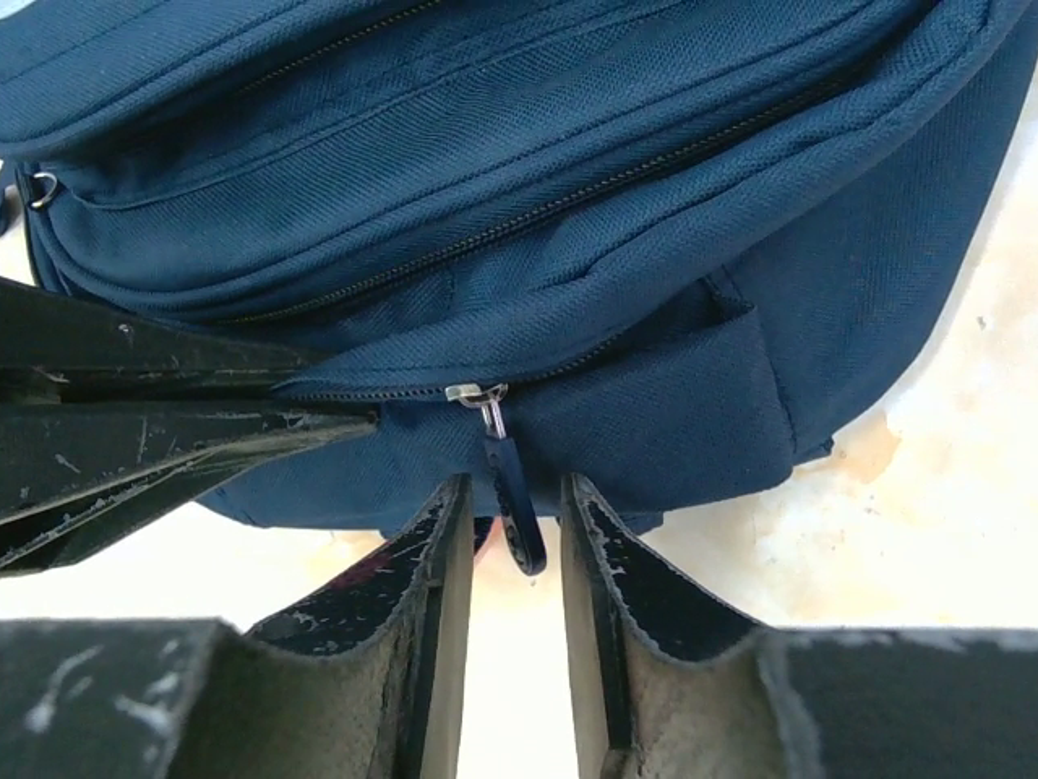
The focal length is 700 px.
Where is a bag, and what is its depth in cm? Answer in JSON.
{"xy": [620, 206], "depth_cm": 12.7}
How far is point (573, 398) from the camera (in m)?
0.139
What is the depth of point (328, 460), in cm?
17.6
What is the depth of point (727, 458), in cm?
14.5
